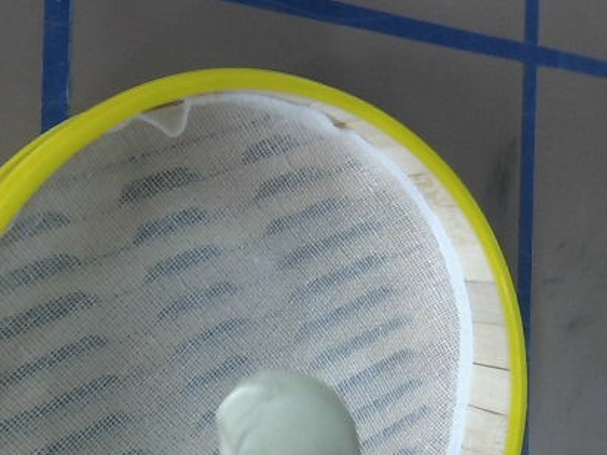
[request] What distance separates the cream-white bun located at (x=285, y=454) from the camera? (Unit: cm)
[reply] Roughly 14.8 centimetres.
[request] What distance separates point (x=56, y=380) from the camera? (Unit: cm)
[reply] Roughly 22.4 centimetres.
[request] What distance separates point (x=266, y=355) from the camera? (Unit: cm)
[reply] Roughly 26.6 centimetres.
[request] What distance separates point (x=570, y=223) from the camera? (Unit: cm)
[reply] Roughly 38.7 centimetres.
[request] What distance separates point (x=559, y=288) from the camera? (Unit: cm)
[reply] Roughly 38.0 centimetres.
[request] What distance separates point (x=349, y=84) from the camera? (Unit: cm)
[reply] Roughly 31.1 centimetres.
